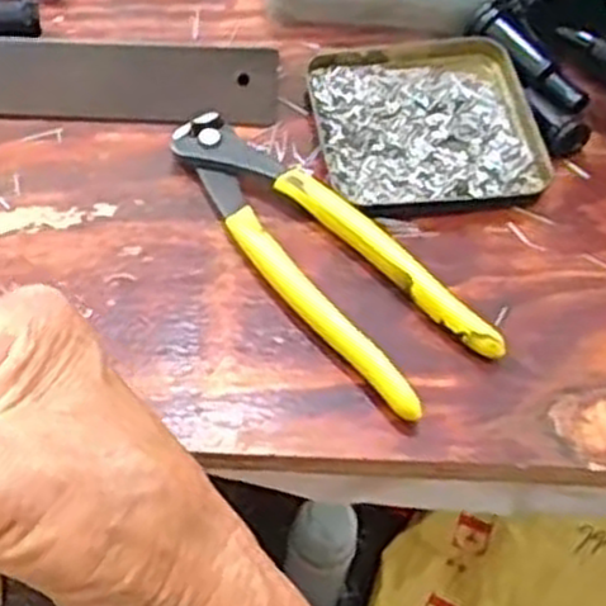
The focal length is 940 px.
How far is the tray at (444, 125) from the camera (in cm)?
43.6
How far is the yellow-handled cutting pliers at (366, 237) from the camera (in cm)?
39.4
